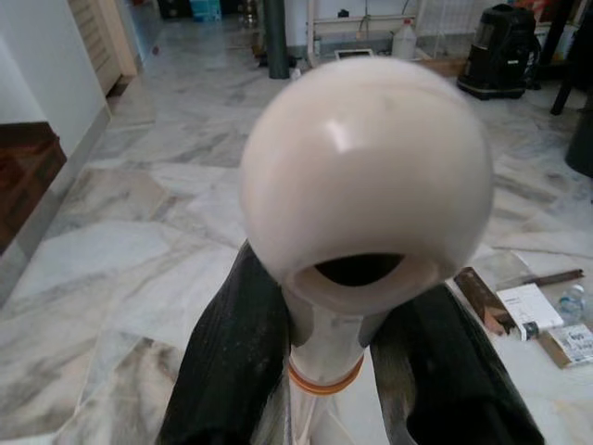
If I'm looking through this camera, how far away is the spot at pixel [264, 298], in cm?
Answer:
approx. 6.8 centimeters
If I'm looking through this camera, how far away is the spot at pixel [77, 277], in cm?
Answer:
approx. 108.1 centimeters
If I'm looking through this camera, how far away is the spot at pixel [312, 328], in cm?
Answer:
approx. 7.1 centimeters
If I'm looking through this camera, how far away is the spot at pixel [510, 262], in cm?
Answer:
approx. 109.4 centimeters
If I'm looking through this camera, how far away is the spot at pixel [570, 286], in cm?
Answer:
approx. 101.2 centimeters
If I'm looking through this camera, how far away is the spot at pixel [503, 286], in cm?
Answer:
approx. 102.5 centimeters
